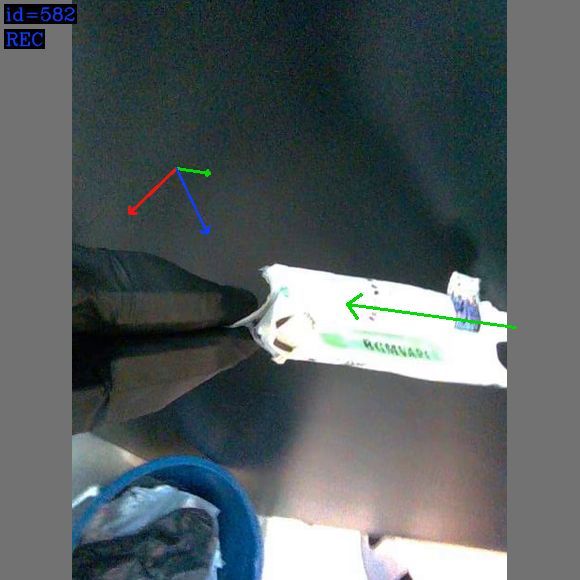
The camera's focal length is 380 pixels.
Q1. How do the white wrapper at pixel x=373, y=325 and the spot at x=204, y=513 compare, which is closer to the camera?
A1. white wrapper at pixel x=373, y=325

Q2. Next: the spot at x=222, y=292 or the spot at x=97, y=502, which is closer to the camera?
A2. spot at x=222, y=292

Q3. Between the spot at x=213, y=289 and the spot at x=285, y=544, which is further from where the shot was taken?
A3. spot at x=285, y=544

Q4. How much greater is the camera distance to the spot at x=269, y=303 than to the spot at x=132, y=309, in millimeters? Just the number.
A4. 29

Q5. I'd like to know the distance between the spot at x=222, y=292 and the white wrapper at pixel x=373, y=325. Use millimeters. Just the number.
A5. 55

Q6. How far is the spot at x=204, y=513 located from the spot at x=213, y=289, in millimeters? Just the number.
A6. 636

